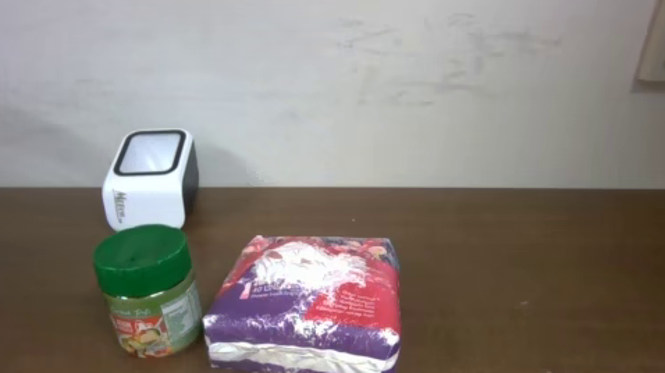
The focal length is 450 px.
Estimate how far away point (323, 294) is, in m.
0.31
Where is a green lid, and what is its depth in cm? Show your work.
Pixel: (142, 256)
Edge pixels: (97, 272), (189, 249)
Apparent span = sqrt((189 - 97)**2 + (272 - 249)**2) = 95 px
Physical span ~ 6.2 cm
Depth = focal length * physical span / apparent span = 450 * 6.2 / 95 = 29.4 cm
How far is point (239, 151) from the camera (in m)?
0.62
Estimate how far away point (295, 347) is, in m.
0.30
